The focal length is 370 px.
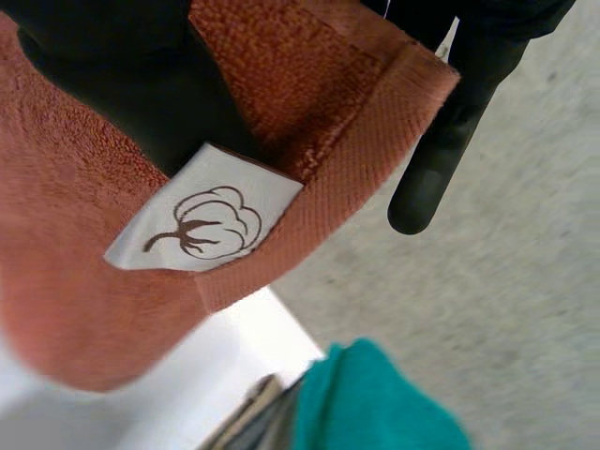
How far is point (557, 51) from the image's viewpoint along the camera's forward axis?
1.821ft

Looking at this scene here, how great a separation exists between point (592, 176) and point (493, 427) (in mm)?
466

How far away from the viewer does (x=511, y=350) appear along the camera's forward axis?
0.639 meters

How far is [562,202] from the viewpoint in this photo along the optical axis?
0.584 metres

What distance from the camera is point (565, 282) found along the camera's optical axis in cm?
60.1

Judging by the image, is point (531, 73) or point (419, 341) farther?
point (419, 341)

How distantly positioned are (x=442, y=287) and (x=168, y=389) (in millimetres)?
478

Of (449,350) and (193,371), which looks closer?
(193,371)

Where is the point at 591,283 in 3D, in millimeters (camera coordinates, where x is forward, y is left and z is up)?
(591, -476, -100)

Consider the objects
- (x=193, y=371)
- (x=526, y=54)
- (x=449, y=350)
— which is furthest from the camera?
(x=449, y=350)

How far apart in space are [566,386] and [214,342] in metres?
0.598

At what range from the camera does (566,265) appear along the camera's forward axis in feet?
1.958

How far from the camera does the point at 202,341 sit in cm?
48.3

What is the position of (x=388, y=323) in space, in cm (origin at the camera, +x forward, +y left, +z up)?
(68.8, -17.1, -19.0)

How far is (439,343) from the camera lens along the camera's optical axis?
669mm

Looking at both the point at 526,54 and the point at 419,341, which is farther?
the point at 419,341

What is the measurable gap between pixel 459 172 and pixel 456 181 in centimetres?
1.6

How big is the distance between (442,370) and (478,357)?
6.7cm

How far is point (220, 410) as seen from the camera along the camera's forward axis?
0.431 meters

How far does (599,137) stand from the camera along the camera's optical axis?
559 mm

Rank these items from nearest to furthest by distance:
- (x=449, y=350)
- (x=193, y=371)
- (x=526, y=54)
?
(x=193, y=371) → (x=526, y=54) → (x=449, y=350)

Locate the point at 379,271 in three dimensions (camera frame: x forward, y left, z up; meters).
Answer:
(0.677, -0.151, -0.090)

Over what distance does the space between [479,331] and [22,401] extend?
65.0 cm
